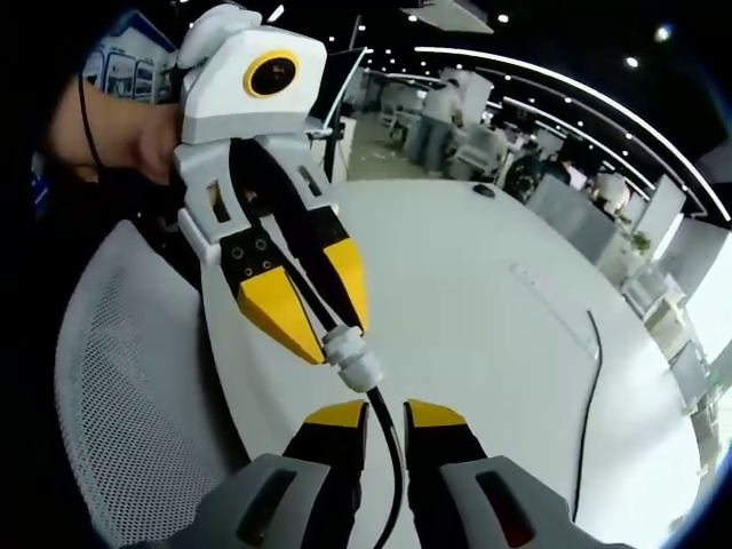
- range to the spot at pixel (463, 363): 30 cm.
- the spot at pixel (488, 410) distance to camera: 25 cm.
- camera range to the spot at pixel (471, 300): 39 cm.
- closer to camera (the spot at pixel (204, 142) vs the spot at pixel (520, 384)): The spot at pixel (204, 142).
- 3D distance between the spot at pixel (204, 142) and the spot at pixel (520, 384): 41 cm.
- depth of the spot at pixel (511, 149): 264 cm.
